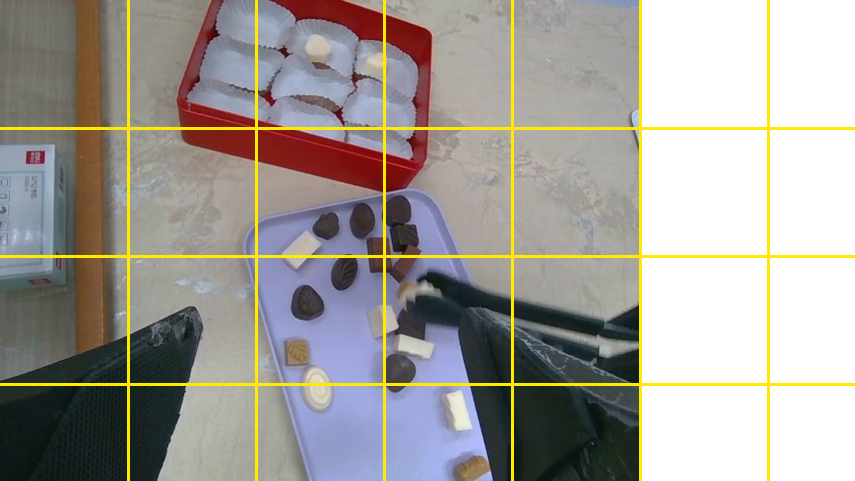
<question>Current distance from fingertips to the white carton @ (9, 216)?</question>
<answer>0.310 metres</answer>
